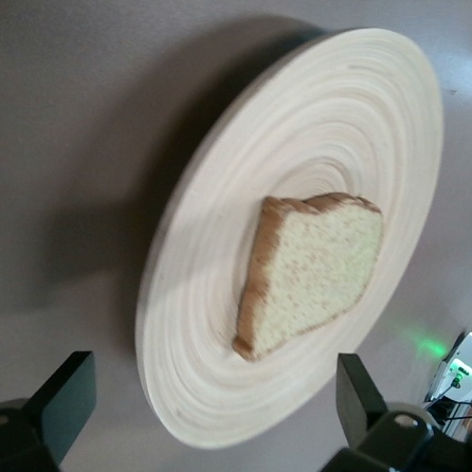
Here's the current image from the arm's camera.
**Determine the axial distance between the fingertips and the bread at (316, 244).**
13.1cm

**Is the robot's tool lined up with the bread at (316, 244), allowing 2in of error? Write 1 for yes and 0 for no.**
0

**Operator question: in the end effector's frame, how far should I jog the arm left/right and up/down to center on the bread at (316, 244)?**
6.4cm to the right; 3.5cm up

